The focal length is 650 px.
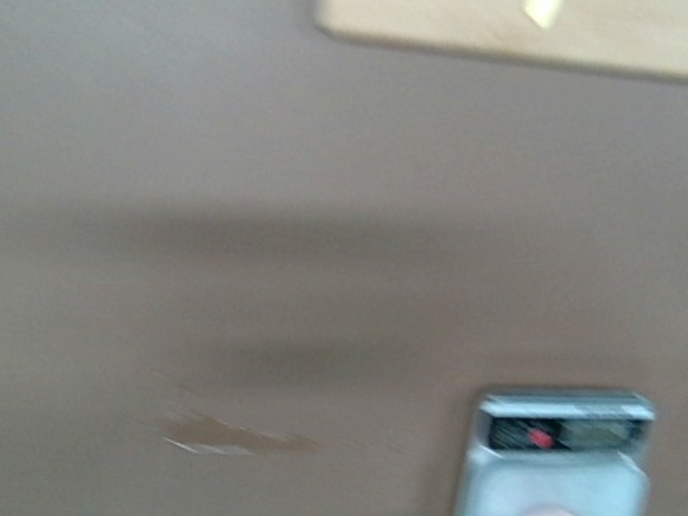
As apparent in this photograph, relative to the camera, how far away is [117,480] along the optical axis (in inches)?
18.08

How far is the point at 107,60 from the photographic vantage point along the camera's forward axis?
391 millimetres

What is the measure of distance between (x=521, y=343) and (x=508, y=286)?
49 millimetres

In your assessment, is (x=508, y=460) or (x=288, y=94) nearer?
(x=288, y=94)

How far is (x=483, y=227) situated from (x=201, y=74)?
219mm

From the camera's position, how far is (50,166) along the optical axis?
1.308 ft

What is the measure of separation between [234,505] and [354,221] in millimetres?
236

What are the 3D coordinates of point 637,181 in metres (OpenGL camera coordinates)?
(0.216, 0.056, -0.485)

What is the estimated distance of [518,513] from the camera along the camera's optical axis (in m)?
0.506

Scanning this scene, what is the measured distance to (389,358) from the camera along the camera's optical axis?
0.479 meters

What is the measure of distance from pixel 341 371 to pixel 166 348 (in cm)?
12.7

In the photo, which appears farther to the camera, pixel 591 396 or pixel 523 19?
pixel 591 396

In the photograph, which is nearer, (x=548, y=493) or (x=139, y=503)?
(x=139, y=503)

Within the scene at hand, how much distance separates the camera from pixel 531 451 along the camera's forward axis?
0.499 m

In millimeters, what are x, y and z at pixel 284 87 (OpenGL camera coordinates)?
(-38, 107, -416)

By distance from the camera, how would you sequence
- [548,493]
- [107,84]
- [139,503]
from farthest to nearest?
[548,493], [139,503], [107,84]

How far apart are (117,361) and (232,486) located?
5.19 inches

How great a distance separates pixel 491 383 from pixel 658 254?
162mm

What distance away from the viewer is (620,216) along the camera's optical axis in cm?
48.9

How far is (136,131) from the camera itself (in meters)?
0.404

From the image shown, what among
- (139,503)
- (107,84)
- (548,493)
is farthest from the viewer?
(548,493)

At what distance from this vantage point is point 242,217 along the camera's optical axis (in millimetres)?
431

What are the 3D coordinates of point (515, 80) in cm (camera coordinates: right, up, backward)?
(11.5, 11.9, -44.6)
